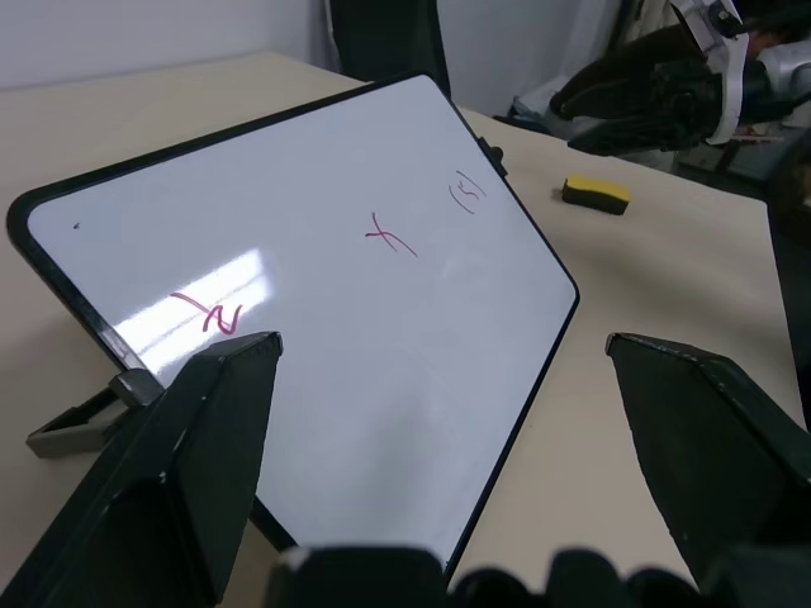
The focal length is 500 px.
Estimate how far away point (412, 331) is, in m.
0.260
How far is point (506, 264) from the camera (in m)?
0.345
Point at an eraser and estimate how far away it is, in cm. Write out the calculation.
Pixel: (594, 194)
Edges: (562, 186), (629, 202)
Apparent span = √((629 - 562)² + (202 - 186)²) = 69 px
Actual span ≈ 7.2 cm
Depth = focal length · actual span / apparent span = 500 · 7.2 / 69 = 52.2 cm
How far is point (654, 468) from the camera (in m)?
0.086
